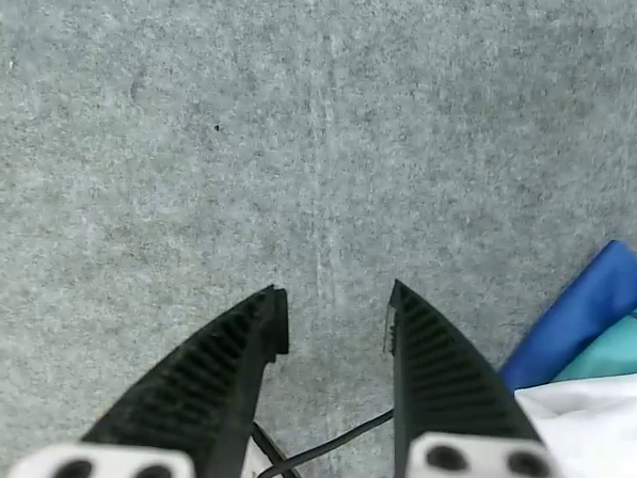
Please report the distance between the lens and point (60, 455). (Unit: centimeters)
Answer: approximately 7.4 centimeters
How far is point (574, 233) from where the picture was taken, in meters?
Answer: approximately 0.270 meters
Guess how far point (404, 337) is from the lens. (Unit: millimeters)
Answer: approximately 112 millimeters
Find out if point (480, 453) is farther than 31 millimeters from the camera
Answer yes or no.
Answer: yes
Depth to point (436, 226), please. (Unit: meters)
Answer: approximately 0.266 meters
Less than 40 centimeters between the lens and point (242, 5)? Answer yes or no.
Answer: yes
